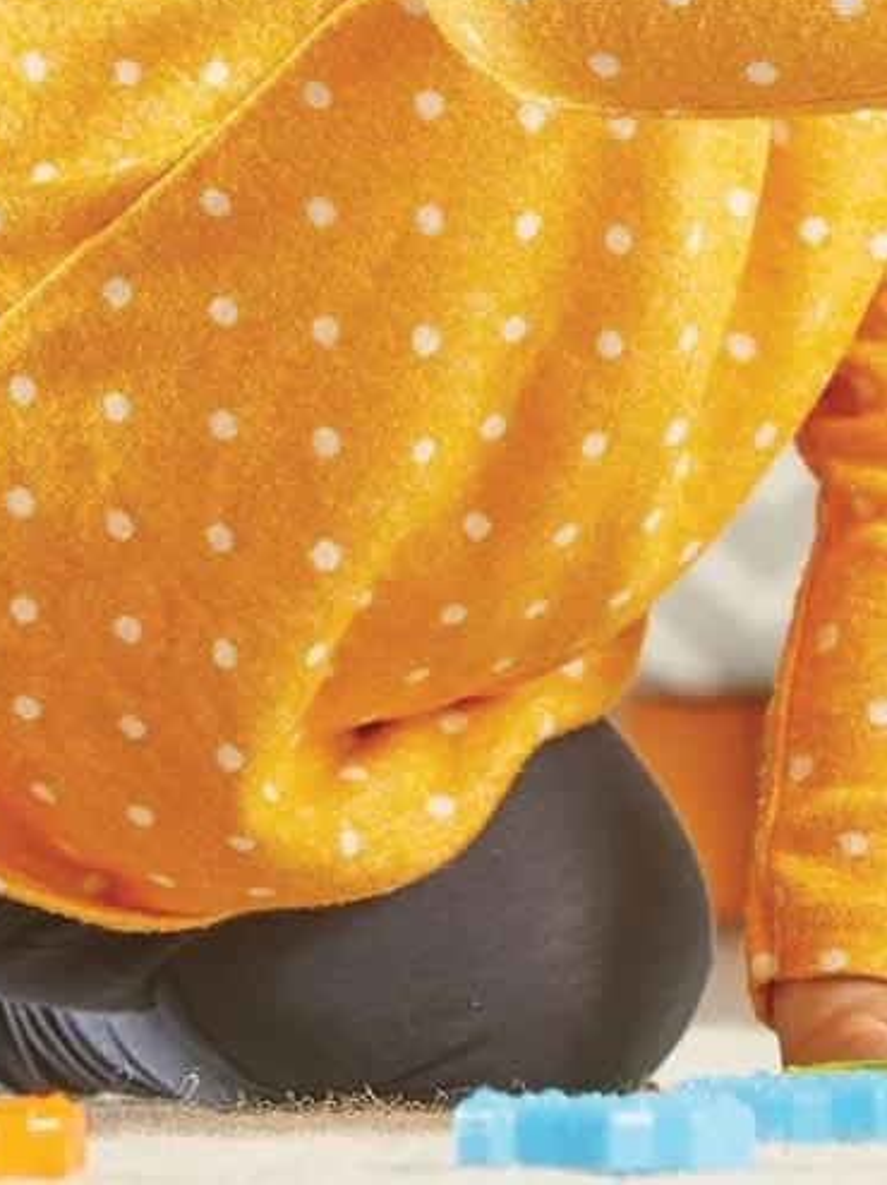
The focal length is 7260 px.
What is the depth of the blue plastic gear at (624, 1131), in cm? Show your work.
Edges: (450, 1138), (757, 1133)
True size ≈ 4.7 cm
Apparent size = √((757 - 450)² + (1138 - 1133)²) = 307 px
Depth = focal length · true size / apparent size = 7260 · 4.7 / 307 = 111.1 cm
